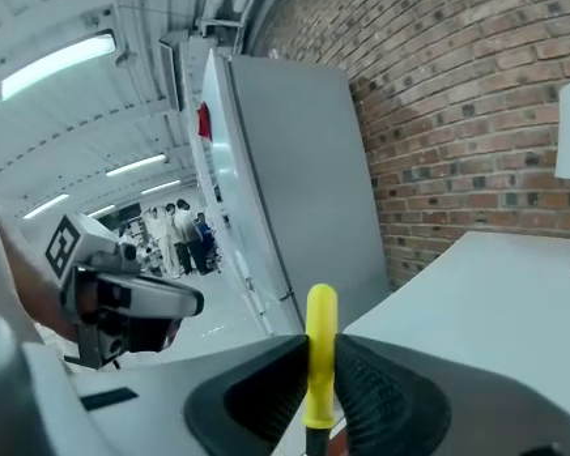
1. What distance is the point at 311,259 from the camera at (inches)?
27.6 in
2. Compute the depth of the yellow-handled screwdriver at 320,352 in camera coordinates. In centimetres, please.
10.2 cm
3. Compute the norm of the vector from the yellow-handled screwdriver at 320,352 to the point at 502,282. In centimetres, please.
44.2 cm
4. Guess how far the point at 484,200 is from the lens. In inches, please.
17.4 in
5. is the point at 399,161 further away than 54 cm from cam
yes
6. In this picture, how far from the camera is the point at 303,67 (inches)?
26.2 in
